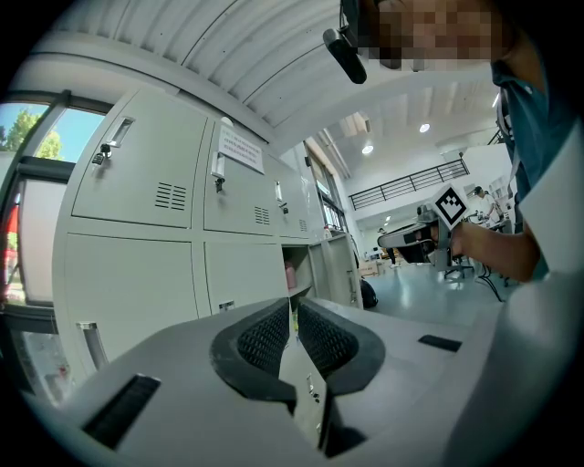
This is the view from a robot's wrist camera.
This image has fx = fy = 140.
Which of point <357, 192> and point <413, 229> is at the front, depth-wise?
Point <413, 229>.
Compared with point <243, 124>, is point <394, 270> farther from the camera? Answer yes or no.
Yes.
So is point <232, 199> further from the camera than 3 feet, would you say? Answer yes or no.
No.
